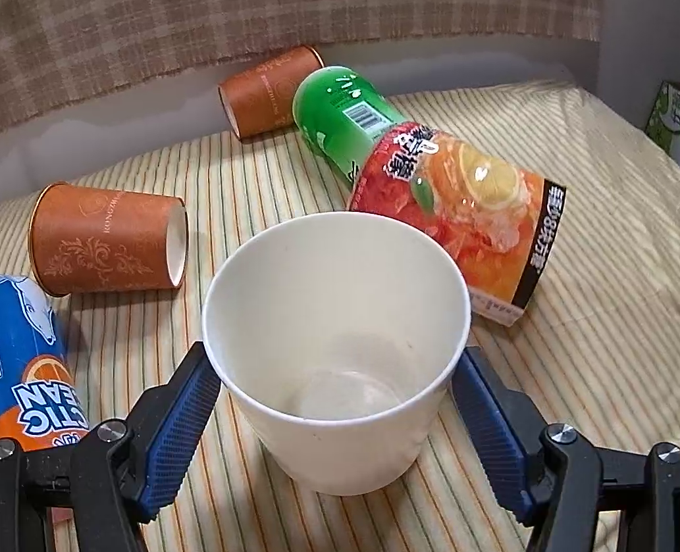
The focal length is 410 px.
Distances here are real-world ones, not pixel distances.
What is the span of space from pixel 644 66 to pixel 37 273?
841 millimetres

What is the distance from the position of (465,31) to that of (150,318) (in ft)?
1.31

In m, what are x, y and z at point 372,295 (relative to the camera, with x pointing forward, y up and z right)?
(0.143, -0.007, 0.011)

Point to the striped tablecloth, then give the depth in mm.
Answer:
(627, 199), 272 mm

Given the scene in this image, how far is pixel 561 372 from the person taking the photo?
190mm

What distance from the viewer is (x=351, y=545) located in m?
0.14

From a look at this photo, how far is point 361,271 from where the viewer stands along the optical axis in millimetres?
138

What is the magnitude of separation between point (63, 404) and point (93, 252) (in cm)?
8.3

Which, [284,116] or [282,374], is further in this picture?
[284,116]

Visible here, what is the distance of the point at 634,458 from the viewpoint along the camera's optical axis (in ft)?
0.21

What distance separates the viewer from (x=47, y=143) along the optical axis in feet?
0.98

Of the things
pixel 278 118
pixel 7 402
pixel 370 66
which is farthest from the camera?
pixel 370 66

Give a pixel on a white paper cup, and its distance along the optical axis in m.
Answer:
[334,351], 0.165 m

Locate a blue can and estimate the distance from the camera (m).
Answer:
[16, 363], 0.133 m

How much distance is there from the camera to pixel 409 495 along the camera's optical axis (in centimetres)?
15.6

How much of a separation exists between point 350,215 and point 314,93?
187mm

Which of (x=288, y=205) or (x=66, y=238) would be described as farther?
(x=288, y=205)

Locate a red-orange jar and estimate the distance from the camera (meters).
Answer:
[463, 220], 0.167 meters

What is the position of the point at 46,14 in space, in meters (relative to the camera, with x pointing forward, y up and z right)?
(0.210, 0.207, -0.239)

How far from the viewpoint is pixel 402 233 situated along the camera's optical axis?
12.6 cm

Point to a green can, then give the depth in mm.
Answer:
[349,116], 249 mm

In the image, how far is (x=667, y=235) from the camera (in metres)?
0.25
